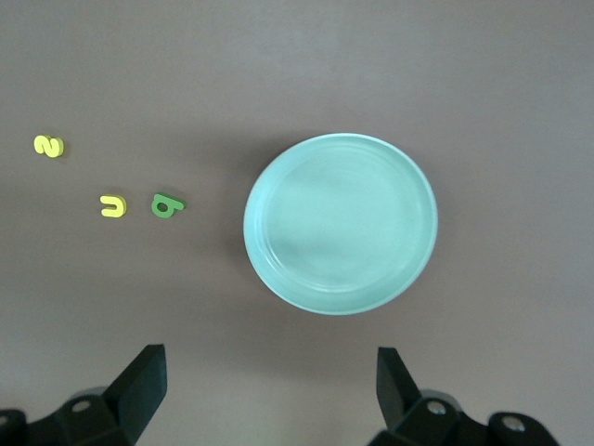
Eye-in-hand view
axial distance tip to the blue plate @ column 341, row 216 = 23.0 centimeters
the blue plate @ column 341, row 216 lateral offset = right 5.8 centimeters
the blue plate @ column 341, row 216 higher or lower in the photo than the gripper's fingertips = higher
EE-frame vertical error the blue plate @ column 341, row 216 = up 4.2 centimeters
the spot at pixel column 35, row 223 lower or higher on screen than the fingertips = higher
